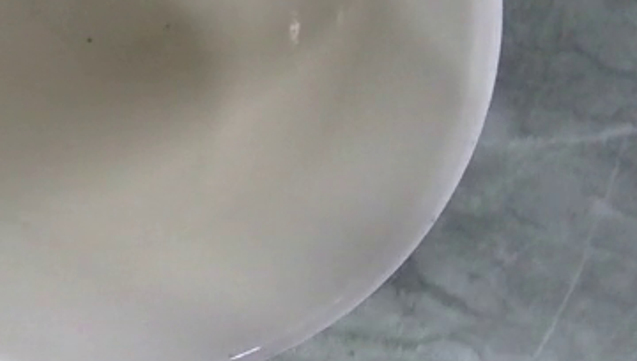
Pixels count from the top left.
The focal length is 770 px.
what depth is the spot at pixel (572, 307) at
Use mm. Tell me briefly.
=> Close to 233 mm.
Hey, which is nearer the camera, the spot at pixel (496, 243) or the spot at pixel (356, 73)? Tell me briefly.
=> The closer one is the spot at pixel (356, 73).
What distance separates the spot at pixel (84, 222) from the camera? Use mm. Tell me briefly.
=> Roughly 102 mm from the viewpoint.
